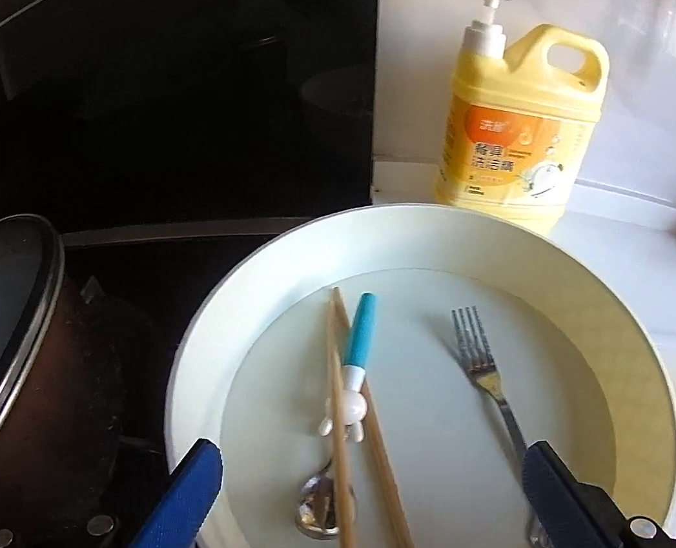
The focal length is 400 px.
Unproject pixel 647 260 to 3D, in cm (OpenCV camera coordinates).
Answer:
(36.0, -3.1, 36.3)

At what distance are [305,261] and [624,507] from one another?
266 mm

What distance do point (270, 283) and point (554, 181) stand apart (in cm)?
27.4

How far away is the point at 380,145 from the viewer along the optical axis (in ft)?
1.367

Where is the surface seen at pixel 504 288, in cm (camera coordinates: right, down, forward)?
(13.2, 0.9, 29.5)

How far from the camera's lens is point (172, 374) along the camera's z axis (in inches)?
7.21

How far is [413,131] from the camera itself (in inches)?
15.77

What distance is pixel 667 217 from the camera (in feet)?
1.310

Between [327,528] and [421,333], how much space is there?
0.481 ft

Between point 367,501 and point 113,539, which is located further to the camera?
point 367,501

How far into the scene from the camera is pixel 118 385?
18.6 centimetres

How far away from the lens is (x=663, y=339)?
0.885 ft

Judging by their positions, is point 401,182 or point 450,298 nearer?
point 450,298

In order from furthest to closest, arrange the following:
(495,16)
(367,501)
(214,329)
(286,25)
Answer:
(495,16), (286,25), (214,329), (367,501)

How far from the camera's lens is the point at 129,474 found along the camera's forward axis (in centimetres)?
17.1

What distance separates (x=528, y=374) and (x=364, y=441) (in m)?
0.123

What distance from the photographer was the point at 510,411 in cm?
22.0
